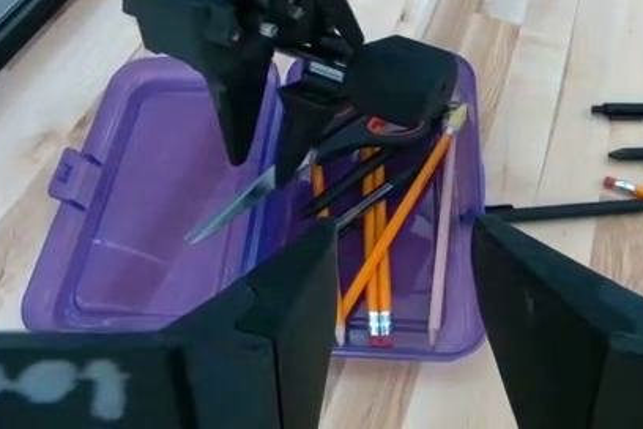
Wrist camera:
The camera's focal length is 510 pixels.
Check the distance from my fingertips to the pen seen at column 634, row 111. In mm, please.
358 millimeters.

